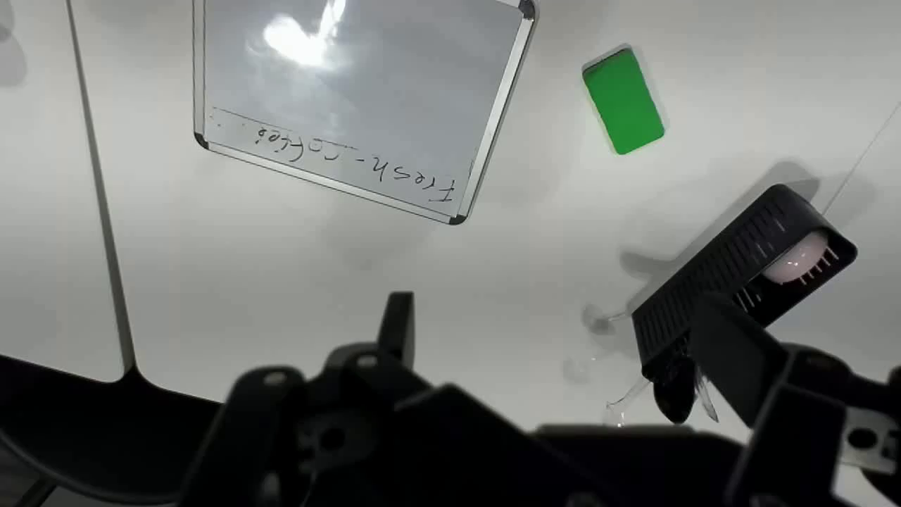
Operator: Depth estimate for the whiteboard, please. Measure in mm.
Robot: About 593 mm from the camera.
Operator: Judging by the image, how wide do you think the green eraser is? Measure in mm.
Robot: roughly 55 mm
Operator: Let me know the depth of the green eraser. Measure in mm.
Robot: It's about 545 mm away.
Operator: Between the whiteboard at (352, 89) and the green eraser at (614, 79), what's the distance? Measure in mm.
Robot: Approximately 291 mm.
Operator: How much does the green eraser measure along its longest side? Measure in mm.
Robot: I'd put the green eraser at 105 mm.
